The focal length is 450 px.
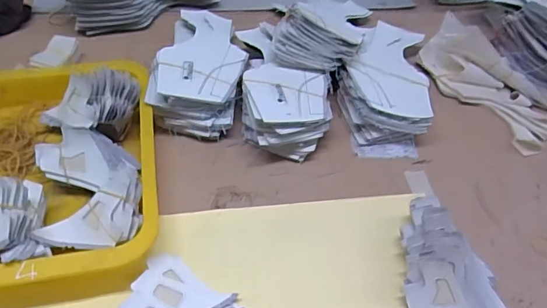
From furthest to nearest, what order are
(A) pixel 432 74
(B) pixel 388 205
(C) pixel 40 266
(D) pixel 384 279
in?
1. (A) pixel 432 74
2. (B) pixel 388 205
3. (D) pixel 384 279
4. (C) pixel 40 266

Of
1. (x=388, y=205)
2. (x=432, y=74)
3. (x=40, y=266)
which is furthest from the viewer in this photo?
(x=432, y=74)

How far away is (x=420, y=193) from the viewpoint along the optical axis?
0.473 meters

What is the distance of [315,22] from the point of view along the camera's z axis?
0.530 metres

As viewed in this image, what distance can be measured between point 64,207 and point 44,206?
2.6 cm

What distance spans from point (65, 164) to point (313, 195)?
9.50 inches

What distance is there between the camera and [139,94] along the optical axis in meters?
0.477

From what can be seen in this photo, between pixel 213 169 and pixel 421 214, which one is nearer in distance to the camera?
pixel 421 214

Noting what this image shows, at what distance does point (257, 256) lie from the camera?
0.414m

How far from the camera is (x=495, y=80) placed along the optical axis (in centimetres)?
57.7

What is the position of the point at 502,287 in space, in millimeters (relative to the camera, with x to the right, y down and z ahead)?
(210, 123, 415)

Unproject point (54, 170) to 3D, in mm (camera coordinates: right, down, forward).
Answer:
(-204, 15, 421)

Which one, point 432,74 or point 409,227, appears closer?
point 409,227

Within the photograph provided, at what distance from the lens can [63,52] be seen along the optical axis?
545 mm

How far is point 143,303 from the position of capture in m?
0.360

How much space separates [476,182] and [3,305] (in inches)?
18.46

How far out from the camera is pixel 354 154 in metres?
0.493

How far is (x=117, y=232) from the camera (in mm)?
395

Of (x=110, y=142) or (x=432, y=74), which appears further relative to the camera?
(x=432, y=74)

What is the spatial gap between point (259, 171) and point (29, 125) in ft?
0.831

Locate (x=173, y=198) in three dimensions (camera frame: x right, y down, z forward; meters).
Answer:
(-0.098, 0.043, 0.444)

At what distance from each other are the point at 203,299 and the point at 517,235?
0.312m

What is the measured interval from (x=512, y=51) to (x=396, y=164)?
247 mm
